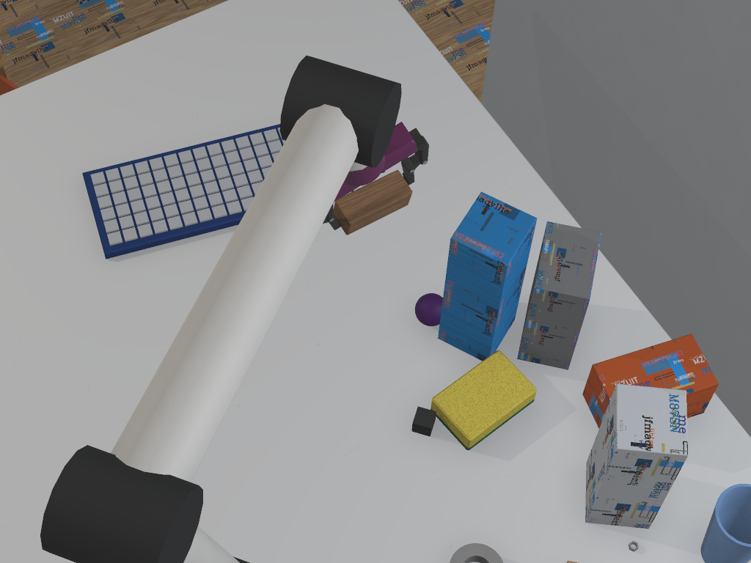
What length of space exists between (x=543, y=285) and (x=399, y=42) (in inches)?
21.19

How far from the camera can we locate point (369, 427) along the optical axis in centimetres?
156.5

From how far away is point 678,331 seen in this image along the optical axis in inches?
87.61

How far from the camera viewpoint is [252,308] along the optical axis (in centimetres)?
95.5

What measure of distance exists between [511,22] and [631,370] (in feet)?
2.990

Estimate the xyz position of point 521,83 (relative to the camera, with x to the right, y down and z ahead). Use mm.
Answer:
(251, -339, 2330)

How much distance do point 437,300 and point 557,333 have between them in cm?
15.4

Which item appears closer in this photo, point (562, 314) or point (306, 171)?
point (306, 171)

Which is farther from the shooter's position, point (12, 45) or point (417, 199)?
point (12, 45)

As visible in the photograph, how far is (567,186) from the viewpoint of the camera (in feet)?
7.711

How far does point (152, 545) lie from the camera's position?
2.729 feet

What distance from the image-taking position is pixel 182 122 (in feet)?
5.872

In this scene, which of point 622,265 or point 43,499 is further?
point 622,265

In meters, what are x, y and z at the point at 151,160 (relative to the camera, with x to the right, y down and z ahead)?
(-0.286, -0.154, 1.735)

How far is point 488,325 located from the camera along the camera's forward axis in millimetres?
1540

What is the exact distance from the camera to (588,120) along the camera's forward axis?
217.8cm

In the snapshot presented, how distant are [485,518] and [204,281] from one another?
0.450 meters
